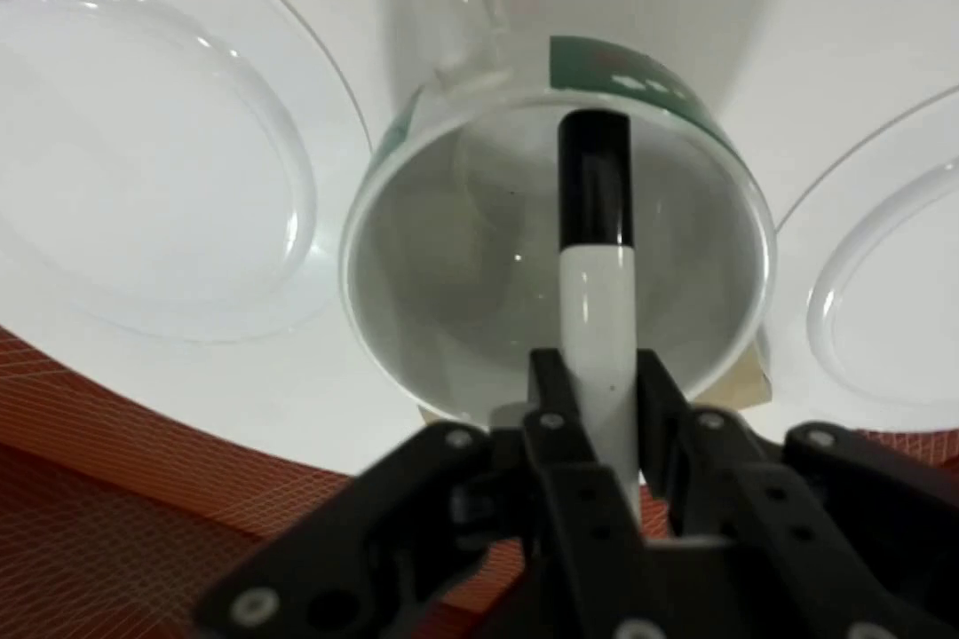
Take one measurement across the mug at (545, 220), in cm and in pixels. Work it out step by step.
Real size ≈ 10.3 cm
Opposite edges: (341, 251), (759, 189)
Size in pixels = √((759 − 341)² + (251 − 189)²) = 423 px
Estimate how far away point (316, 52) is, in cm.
22.1
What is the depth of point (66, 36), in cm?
22.3
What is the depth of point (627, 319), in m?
0.156
